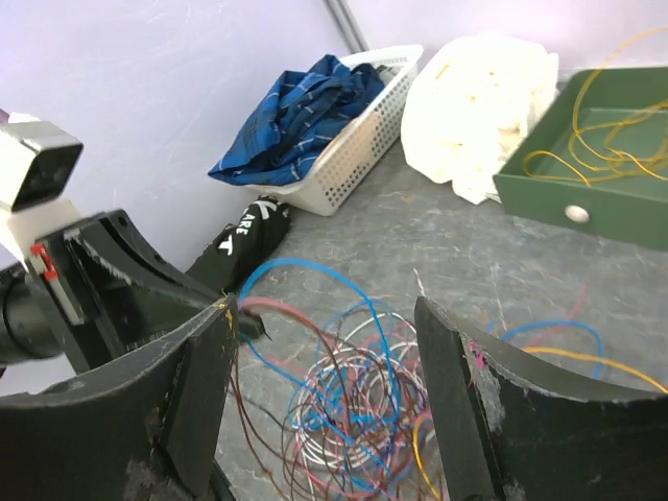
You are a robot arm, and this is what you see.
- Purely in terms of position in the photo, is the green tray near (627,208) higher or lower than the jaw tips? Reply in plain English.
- In the photo, the green tray near (627,208) appears higher than the jaw tips.
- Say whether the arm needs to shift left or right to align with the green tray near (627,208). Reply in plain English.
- My answer: right.
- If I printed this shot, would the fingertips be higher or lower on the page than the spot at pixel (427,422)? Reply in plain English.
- The fingertips are higher in the shot.
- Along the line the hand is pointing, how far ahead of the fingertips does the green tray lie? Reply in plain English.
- Roughly 0.185 m.
